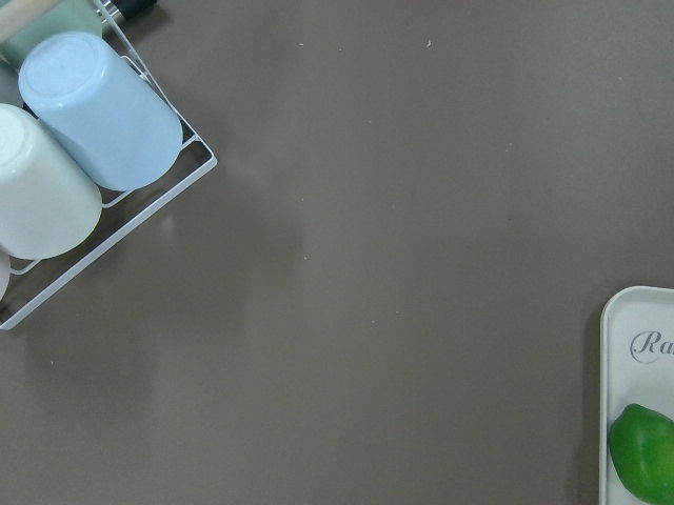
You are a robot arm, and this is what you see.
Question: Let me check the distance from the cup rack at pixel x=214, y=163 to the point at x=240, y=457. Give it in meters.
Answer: 0.239 m.

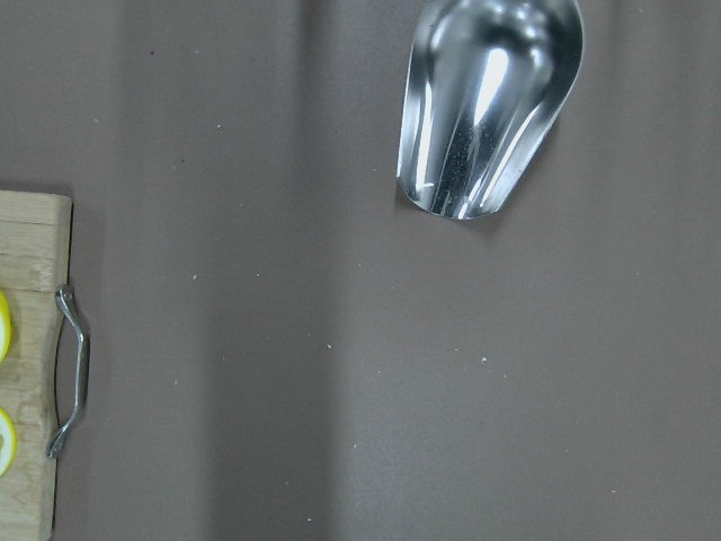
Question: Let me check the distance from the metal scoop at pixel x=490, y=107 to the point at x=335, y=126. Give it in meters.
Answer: 0.101 m.

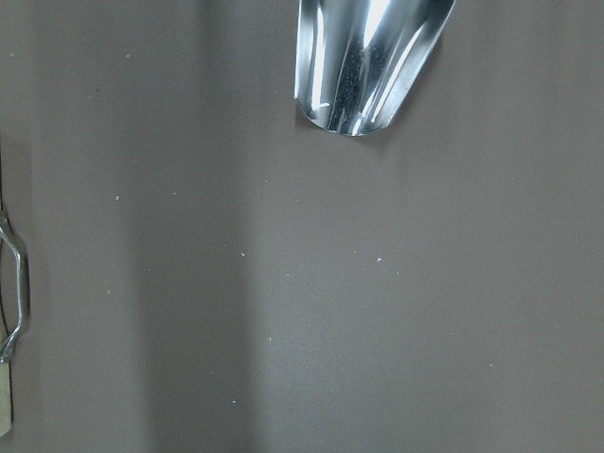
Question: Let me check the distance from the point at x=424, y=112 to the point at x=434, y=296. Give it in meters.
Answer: 0.137 m.

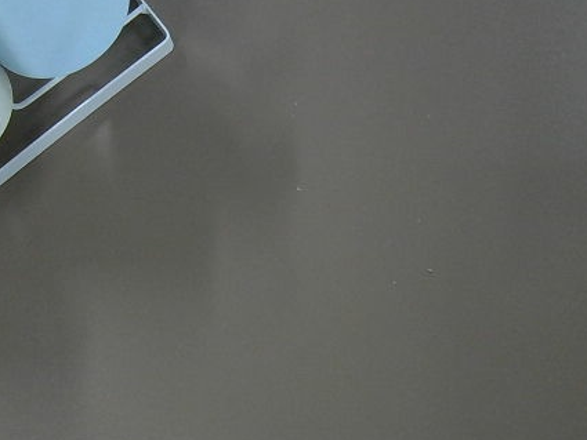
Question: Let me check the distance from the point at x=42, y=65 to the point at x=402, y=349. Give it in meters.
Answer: 0.239 m.

